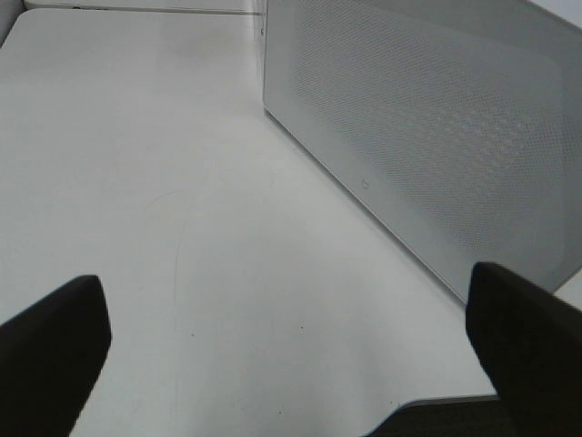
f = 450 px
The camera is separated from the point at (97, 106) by 53.4 cm.
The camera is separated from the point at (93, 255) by 40.3 cm.
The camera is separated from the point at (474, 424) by 33.8 cm.
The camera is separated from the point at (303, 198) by 46.5 cm.
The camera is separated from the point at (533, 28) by 24.8 cm.
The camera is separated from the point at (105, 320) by 12.1 cm.
